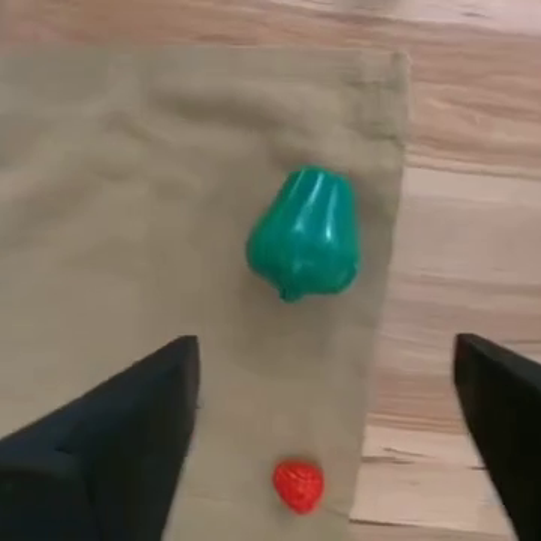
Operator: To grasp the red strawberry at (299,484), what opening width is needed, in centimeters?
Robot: 2.7 cm
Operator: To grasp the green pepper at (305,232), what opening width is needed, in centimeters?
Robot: 4.8 cm
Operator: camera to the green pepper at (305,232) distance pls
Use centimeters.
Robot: 20.4 cm
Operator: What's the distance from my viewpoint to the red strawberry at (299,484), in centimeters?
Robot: 25.8 cm
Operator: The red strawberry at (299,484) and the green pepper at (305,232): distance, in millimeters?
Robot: 140 mm
